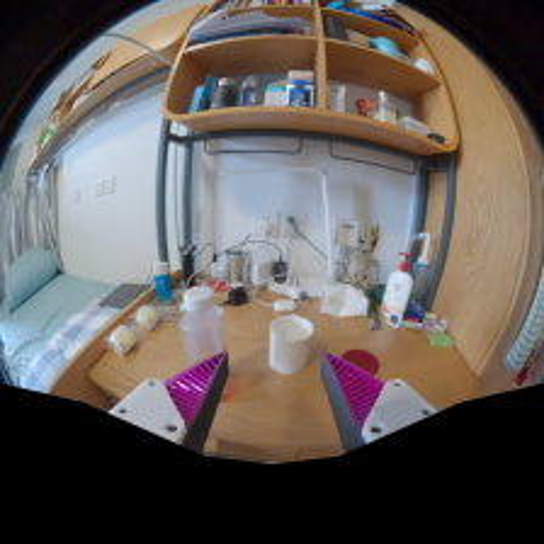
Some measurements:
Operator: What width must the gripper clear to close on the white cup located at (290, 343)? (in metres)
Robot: About 0.071 m across.
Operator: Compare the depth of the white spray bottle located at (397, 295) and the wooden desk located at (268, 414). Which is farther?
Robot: the white spray bottle
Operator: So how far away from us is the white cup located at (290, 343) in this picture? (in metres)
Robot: The camera is 0.329 m from the white cup located at (290, 343).
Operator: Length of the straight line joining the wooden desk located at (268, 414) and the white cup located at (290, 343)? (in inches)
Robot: Just about 4.9 in.
